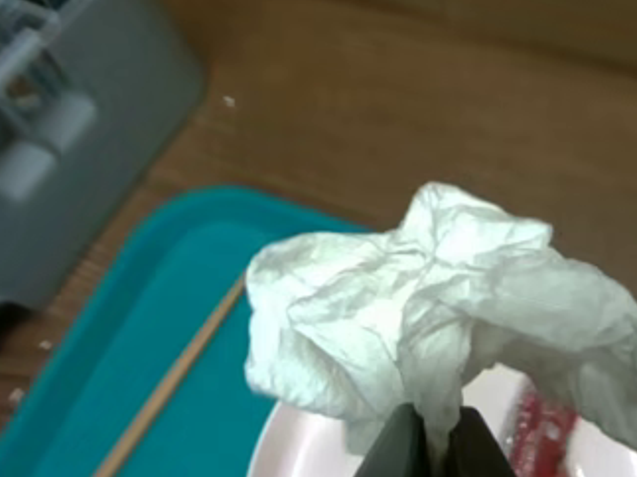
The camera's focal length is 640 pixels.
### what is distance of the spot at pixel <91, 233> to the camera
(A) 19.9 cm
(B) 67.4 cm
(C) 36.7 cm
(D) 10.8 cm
C

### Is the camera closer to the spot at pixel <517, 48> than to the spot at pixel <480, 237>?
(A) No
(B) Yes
A

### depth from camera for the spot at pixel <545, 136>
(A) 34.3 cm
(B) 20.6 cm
A

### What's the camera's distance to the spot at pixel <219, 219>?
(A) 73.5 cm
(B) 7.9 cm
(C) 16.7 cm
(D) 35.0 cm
D

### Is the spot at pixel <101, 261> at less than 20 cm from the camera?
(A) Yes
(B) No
B

